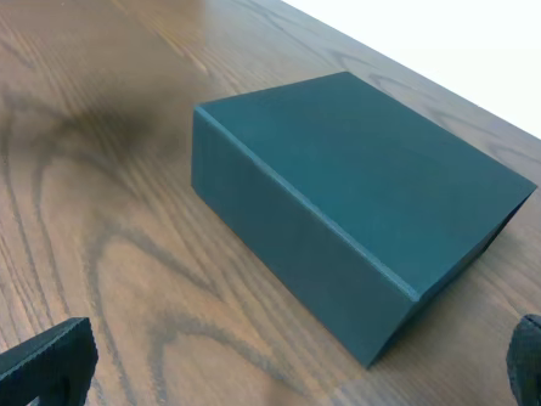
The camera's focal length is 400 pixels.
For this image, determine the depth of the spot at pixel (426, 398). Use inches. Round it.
The spot at pixel (426, 398) sits about 10 inches away.

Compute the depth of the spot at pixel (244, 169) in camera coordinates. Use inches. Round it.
Roughly 11 inches from the viewpoint.

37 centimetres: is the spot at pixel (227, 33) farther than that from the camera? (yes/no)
yes

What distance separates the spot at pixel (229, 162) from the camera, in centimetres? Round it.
Looks like 28 centimetres.

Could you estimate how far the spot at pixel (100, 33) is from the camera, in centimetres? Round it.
The depth is 56 centimetres.

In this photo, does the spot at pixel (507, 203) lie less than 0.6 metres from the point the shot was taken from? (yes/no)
yes

